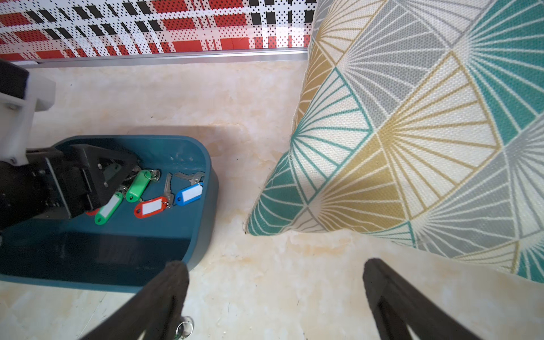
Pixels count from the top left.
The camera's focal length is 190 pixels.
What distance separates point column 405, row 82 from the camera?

142mm

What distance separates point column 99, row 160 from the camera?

224mm

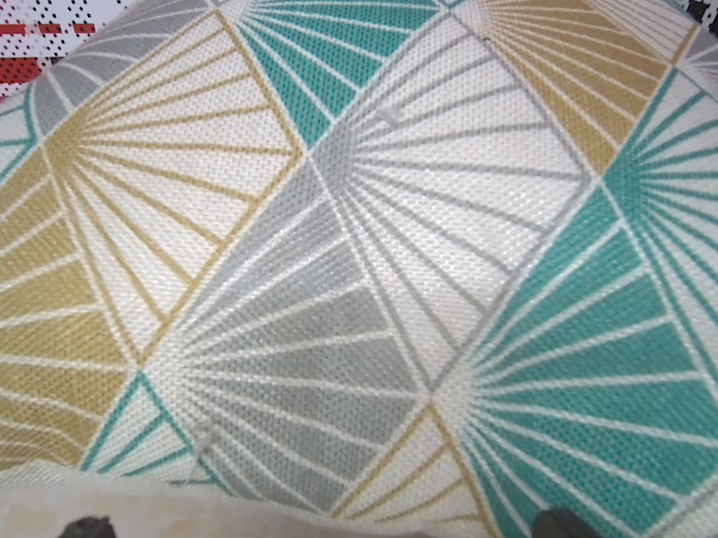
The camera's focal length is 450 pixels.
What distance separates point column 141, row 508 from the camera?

186mm

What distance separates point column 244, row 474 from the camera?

127mm

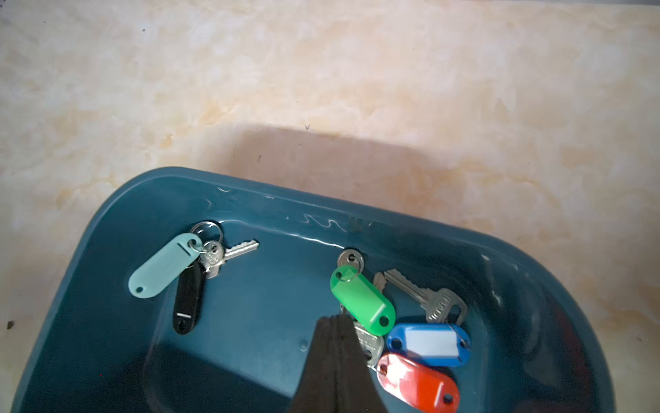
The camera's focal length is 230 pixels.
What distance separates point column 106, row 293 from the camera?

137mm

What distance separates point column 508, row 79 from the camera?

177mm

